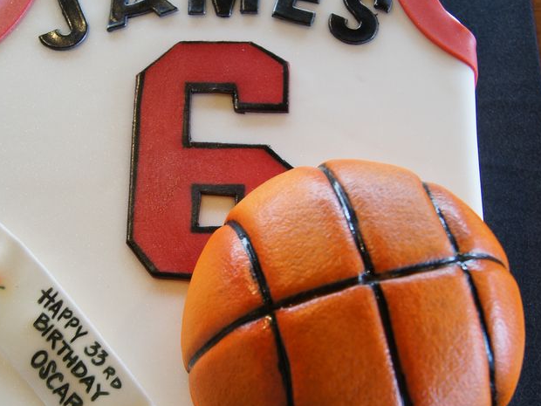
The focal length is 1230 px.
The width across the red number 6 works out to 8.4 cm.
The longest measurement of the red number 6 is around 13.1 cm.
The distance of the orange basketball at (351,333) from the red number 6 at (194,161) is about 17.3 cm.
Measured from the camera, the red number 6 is 66.4 cm away.
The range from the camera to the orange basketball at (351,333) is 53.0 cm.
